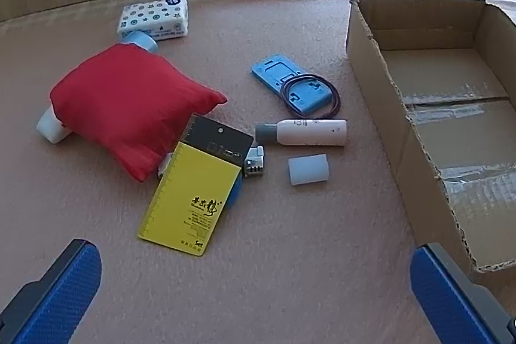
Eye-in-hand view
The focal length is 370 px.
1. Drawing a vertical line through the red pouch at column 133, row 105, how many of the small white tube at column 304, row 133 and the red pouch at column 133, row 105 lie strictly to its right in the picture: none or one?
one
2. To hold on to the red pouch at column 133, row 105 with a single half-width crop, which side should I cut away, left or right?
right
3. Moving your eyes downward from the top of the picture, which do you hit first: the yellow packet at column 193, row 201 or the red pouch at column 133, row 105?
the red pouch
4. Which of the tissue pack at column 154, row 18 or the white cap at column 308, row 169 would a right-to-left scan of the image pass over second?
the tissue pack
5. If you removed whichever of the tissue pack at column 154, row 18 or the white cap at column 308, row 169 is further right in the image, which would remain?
the tissue pack
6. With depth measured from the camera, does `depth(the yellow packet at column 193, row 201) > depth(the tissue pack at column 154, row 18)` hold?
no
